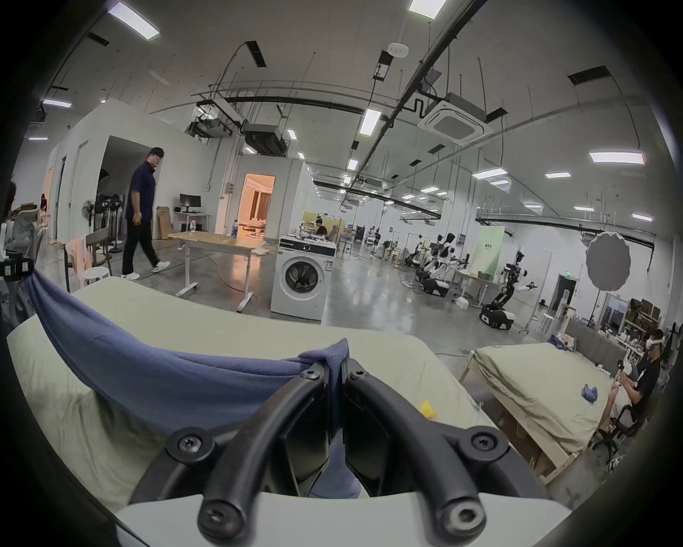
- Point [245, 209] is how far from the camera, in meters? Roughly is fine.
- ~6.74 meters
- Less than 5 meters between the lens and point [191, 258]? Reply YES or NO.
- YES
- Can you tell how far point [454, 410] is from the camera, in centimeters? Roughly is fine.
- ~54 centimeters
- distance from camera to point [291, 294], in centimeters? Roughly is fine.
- ~213 centimeters
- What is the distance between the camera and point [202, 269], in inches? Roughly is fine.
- ~114 inches
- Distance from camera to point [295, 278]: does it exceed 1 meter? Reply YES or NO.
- YES
